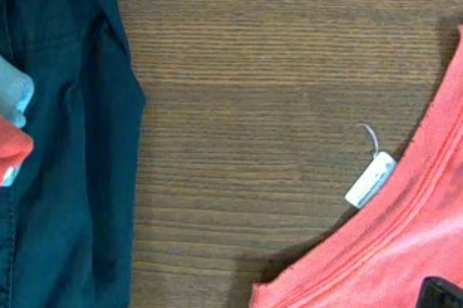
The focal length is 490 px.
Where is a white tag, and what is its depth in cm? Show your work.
Location: (372, 179)
Edge pixels: (353, 204), (389, 157)
Size in pixels = √((389 − 353)² + (204 − 157)²) = 59 px
Real size ≈ 3.1 cm
Distance from the camera = focal length × real size ÷ size in pixels = 490 × 3.1 ÷ 59 = 25.7 cm
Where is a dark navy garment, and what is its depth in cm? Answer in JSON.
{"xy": [42, 258], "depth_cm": 22.3}
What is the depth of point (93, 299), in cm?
23.1
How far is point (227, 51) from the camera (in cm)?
26.4
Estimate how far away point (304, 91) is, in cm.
26.0
